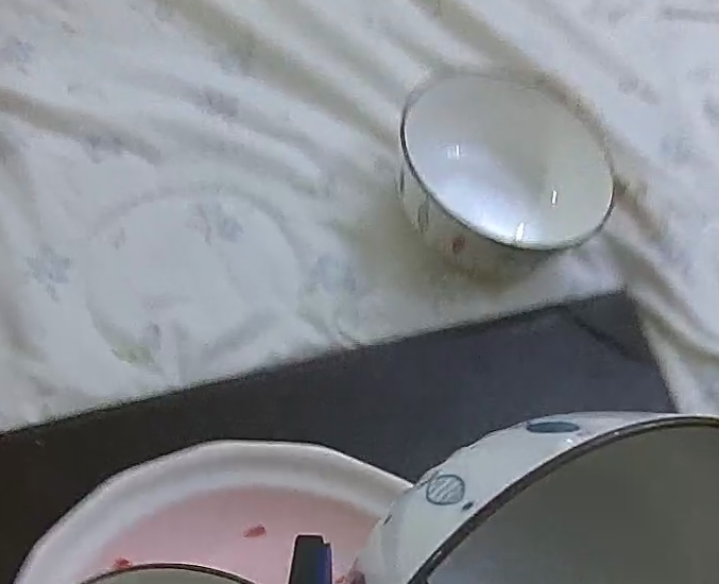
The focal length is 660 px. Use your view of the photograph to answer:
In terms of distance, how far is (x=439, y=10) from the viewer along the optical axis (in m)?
0.422

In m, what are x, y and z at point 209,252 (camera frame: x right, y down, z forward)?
(-0.074, -0.021, 0.320)

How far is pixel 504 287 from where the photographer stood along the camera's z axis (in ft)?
1.106

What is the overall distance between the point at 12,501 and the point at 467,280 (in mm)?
244

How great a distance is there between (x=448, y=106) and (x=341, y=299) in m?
0.119

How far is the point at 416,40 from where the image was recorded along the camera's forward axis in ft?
1.344

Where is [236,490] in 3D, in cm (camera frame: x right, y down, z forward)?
(-4.5, 7.1, 22.9)

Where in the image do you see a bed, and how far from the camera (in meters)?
(161,68), 0.369 meters

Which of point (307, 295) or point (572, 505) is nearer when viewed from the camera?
point (572, 505)

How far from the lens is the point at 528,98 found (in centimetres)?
34.4

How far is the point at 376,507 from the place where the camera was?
232 millimetres

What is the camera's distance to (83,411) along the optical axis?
27.1cm

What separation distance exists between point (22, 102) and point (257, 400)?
231 millimetres

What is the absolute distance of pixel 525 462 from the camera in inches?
4.08

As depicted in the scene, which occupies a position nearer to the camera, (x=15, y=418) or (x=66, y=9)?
(x=15, y=418)

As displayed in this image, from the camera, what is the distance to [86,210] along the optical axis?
12.59 inches

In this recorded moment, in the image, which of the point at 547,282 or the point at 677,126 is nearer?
the point at 547,282

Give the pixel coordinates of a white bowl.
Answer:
[507, 184]

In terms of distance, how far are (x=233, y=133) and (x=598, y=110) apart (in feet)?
0.738
